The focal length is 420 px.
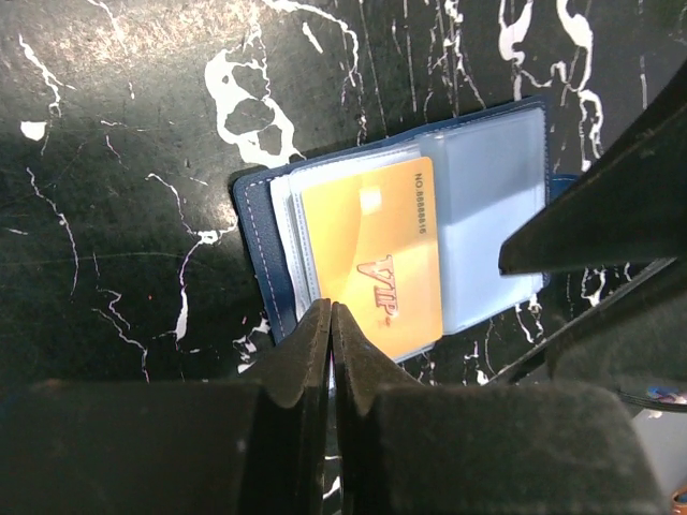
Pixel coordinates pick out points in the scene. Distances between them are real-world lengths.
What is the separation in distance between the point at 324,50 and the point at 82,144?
0.09 m

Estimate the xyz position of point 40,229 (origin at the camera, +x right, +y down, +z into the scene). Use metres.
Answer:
(-0.087, -0.009, 0.123)

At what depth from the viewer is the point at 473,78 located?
0.18 metres

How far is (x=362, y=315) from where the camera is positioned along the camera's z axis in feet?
0.57

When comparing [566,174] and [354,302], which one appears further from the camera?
[566,174]

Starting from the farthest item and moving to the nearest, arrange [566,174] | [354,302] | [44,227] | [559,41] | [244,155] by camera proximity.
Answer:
[566,174] > [559,41] > [354,302] > [244,155] > [44,227]

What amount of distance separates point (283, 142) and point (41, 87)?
73 millimetres

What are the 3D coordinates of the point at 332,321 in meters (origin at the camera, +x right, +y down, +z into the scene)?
(-0.001, 0.017, 0.121)

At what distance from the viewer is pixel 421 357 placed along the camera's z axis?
0.710ft

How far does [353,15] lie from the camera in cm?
15.0

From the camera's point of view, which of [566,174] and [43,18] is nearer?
[43,18]

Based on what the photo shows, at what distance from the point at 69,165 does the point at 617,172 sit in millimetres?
167

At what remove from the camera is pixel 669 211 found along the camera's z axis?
0.14 m

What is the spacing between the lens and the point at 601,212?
0.453ft

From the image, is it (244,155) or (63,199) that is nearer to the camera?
(63,199)

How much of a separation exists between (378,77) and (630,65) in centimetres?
16.8

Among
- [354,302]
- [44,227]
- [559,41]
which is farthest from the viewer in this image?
[559,41]

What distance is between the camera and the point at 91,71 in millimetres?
119

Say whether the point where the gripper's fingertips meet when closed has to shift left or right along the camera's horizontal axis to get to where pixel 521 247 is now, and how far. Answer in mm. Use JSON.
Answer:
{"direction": "right", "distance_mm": 67}

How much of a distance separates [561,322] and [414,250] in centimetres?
15.4

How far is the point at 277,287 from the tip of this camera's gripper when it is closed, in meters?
0.03

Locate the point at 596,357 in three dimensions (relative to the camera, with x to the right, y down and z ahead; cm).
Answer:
(6.7, 2.5, 10.7)

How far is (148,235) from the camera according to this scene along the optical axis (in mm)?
138

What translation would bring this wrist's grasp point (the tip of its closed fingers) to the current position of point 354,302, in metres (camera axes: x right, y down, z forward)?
(0.010, -0.001, 0.022)

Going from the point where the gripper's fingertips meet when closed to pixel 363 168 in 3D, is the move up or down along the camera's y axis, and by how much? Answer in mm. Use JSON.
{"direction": "up", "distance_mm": 52}

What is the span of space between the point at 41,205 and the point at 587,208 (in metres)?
0.17

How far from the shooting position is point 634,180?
0.431ft
